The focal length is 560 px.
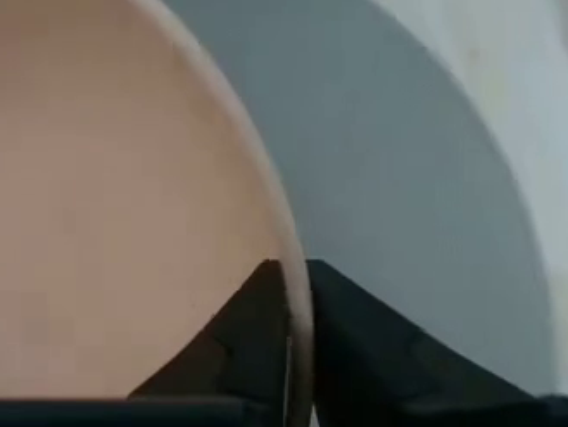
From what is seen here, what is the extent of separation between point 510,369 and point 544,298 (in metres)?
0.030

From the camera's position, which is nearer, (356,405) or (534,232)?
(356,405)

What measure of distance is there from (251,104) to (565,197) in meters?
0.130

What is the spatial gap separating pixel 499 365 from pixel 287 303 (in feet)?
0.459

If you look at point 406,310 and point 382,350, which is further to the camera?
point 406,310

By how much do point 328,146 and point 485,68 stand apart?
0.079 meters

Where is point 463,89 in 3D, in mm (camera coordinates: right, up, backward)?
(75, 53, -240)

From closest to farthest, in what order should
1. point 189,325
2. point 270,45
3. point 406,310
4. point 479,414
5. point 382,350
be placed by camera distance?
1. point 479,414
2. point 382,350
3. point 189,325
4. point 406,310
5. point 270,45

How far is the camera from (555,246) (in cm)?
21.6

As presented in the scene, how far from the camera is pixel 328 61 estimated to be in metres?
0.245

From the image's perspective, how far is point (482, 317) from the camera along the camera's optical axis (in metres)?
0.206

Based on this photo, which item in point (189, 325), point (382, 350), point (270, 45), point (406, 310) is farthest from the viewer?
point (270, 45)

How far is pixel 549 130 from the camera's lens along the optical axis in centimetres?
23.4

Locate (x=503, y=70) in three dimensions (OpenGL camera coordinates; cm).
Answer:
(9.4, 6.2, -24.4)

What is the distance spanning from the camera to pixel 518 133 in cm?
23.3

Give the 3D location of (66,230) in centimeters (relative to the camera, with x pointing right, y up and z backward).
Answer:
(-5.0, -0.4, -12.6)

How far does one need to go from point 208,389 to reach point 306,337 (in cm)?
3.1

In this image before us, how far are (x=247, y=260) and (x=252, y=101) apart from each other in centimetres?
13.9

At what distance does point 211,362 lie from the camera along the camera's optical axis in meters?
0.066

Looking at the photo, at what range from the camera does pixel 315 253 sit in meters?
0.213

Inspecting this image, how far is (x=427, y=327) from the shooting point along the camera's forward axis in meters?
0.204

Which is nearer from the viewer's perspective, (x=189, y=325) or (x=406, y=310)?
(x=189, y=325)

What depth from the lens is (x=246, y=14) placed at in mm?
254
